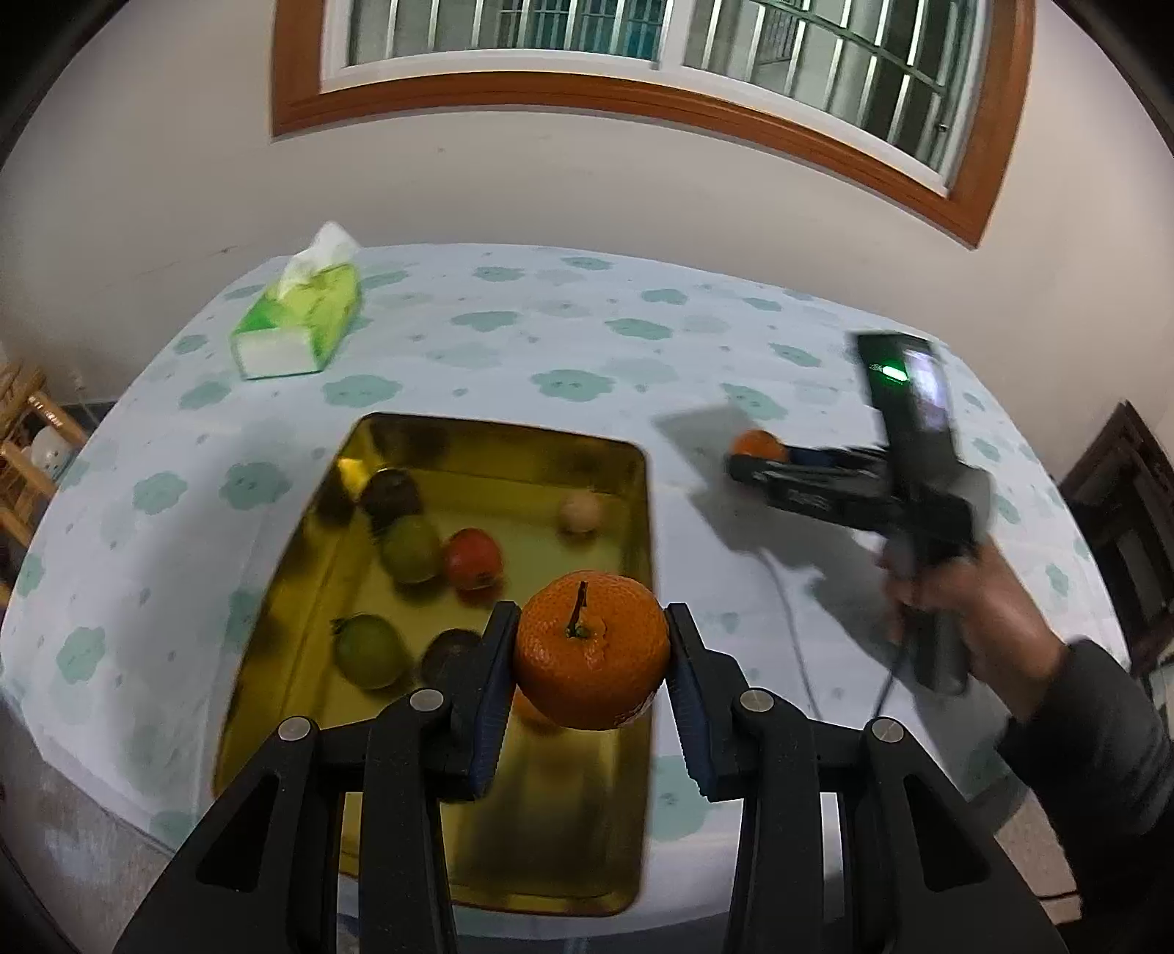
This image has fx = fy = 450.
<question>Does the green tissue box at [301, 323] need moving right or left to be centred horizontally in the frame?</question>
<answer>Right</answer>
<question>Is the tangerine narrow enough to fit in a gripper that opens to 0.02 m?</question>
<answer>Nope</answer>
<question>Relative to the tangerine, is the green tissue box at [301, 323] closer to or farther from the camera?</question>
<answer>Farther</answer>
<question>To get the green tissue box at [301, 323] to the tangerine, which way does it have to go in the frame: down or up?</question>
<answer>Down</answer>
<question>Determine if the tangerine sits right or left of the green tissue box at [301, 323] in the picture.</question>
<answer>Right</answer>
